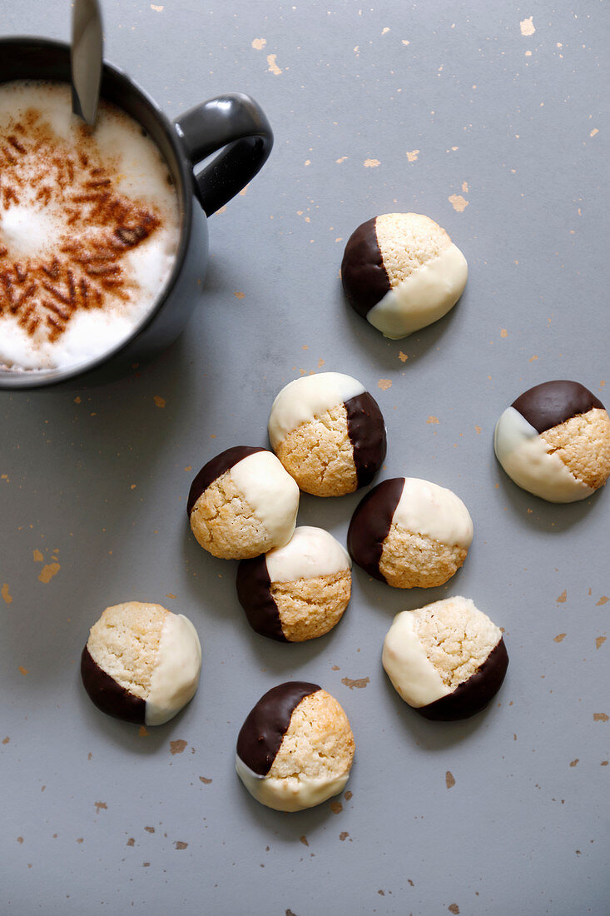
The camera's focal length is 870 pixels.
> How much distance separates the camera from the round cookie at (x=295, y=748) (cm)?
28.1
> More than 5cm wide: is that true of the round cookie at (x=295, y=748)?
No.
